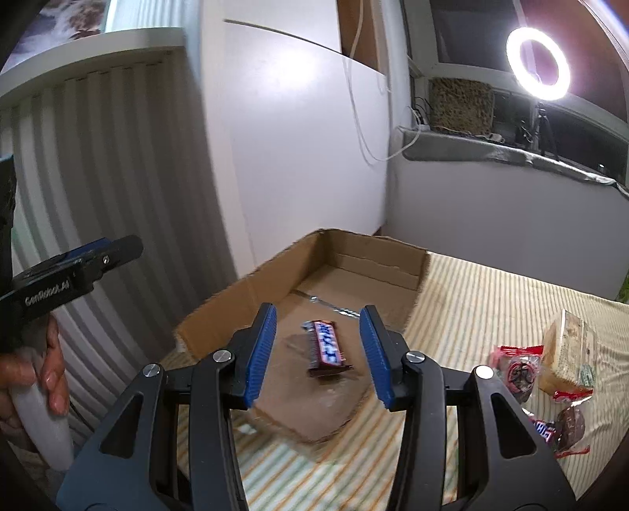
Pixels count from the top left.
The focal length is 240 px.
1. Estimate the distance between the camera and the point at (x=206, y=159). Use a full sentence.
The depth of the point at (x=206, y=159) is 24.3 cm.
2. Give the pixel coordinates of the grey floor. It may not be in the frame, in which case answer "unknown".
unknown
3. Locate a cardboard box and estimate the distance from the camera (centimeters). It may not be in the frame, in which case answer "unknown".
(x=354, y=267), 34.6 cm
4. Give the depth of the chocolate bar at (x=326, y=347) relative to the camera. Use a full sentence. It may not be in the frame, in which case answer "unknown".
The estimated depth of the chocolate bar at (x=326, y=347) from the camera is 20.7 cm.
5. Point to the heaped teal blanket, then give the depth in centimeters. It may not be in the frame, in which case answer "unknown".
unknown
